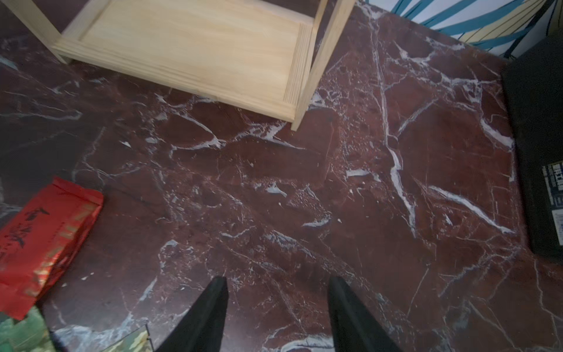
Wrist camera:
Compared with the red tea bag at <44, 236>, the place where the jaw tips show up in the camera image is lower.
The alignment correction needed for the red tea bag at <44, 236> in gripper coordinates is 20.8 centimeters to the left and 3.7 centimeters down.
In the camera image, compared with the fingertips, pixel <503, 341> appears lower.
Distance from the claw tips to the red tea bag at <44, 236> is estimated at 22.2 centimeters.
